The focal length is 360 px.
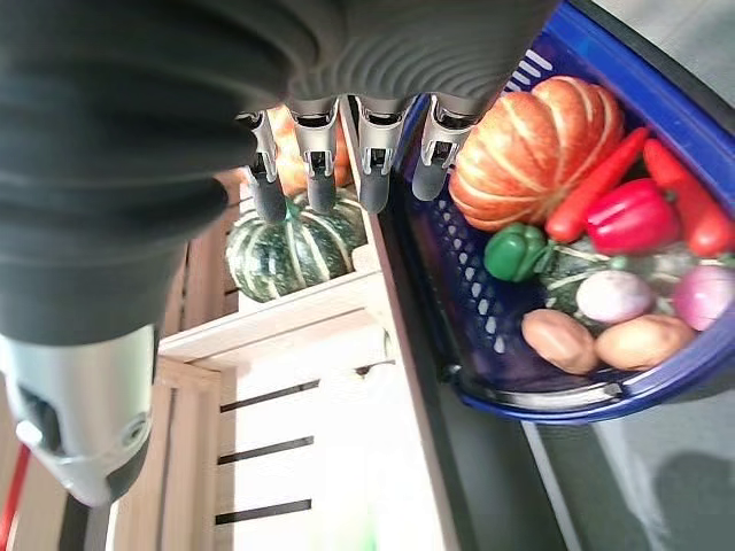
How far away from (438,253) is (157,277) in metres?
0.485

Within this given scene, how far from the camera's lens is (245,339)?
1.725 ft

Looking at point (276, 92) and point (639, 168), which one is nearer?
point (276, 92)

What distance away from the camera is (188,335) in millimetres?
505

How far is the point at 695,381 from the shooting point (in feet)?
0.815

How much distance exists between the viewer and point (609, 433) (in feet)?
1.945

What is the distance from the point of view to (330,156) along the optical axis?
0.144 meters

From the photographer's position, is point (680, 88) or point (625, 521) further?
point (625, 521)

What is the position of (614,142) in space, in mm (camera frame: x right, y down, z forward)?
(325, -183, 451)

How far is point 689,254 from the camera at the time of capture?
40.0 cm

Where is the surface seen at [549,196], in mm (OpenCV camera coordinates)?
(266, -127, 490)

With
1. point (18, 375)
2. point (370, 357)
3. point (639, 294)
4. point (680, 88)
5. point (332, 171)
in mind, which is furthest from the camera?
point (370, 357)

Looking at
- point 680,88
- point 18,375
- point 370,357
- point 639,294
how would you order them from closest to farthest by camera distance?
point 18,375 < point 680,88 < point 639,294 < point 370,357

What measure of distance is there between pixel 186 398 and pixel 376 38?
581mm

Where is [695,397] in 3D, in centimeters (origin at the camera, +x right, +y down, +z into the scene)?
(48.7, 14.9, 51.4)

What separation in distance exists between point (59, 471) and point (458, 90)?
0.117 metres

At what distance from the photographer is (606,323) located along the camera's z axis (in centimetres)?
41.6

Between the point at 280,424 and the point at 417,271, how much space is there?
0.309 metres

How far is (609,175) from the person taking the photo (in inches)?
17.64

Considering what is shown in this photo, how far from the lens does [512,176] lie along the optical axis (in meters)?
0.466

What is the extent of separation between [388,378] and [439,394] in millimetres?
97

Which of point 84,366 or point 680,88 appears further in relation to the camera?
point 680,88

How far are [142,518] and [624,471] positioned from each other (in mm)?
683
